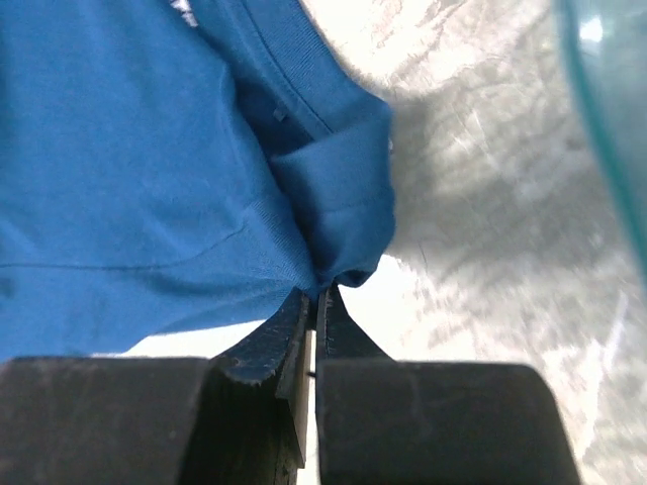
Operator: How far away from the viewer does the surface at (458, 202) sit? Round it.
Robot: Maybe 15 centimetres.
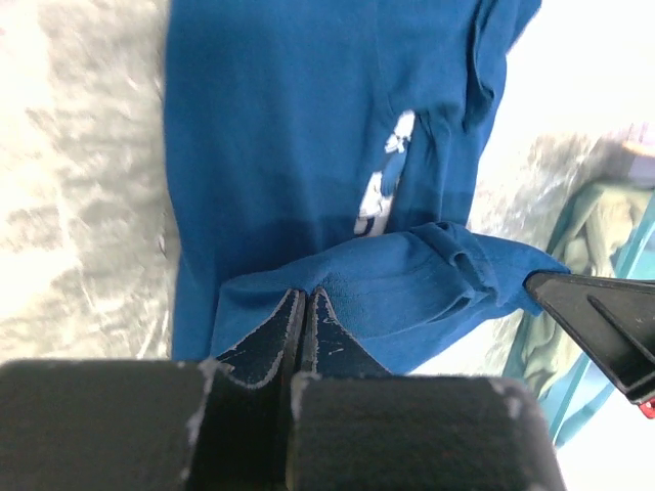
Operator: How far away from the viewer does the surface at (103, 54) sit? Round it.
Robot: Maybe 14 centimetres.
